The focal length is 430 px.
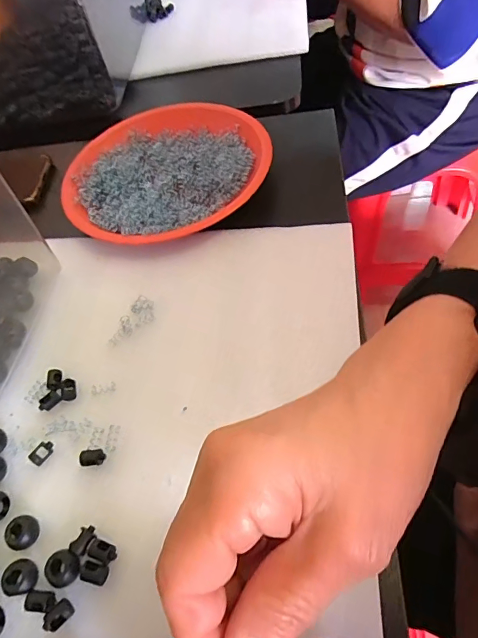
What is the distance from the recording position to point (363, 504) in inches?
5.28

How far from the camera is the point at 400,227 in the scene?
1346 mm

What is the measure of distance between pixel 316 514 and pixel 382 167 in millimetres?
763

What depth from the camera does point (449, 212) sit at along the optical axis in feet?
4.324

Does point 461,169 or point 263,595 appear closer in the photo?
point 263,595

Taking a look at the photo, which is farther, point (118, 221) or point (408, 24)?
point (408, 24)

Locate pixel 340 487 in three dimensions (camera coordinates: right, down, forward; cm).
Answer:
(3.1, 5.2, 13.4)

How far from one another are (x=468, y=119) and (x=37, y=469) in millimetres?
799

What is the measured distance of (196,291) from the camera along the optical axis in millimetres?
329

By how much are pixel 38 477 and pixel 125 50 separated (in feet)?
1.922

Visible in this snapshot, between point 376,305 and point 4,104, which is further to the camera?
point 376,305

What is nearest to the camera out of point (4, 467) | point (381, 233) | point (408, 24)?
point (4, 467)

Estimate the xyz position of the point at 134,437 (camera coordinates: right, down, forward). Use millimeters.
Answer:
(-65, 74, 267)

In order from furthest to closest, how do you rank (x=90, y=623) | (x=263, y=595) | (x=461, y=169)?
1. (x=461, y=169)
2. (x=90, y=623)
3. (x=263, y=595)

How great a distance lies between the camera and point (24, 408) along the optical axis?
29.2 centimetres

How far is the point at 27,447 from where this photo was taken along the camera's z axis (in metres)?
0.273

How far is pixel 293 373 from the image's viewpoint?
0.285 metres

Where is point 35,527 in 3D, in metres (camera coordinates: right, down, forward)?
(-0.116, 0.118, 0.244)

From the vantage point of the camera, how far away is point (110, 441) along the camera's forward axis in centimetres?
26.8

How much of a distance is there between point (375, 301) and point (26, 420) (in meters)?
0.962

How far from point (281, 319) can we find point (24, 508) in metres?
0.203

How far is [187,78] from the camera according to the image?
0.549 metres

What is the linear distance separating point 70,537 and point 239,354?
14.8 cm
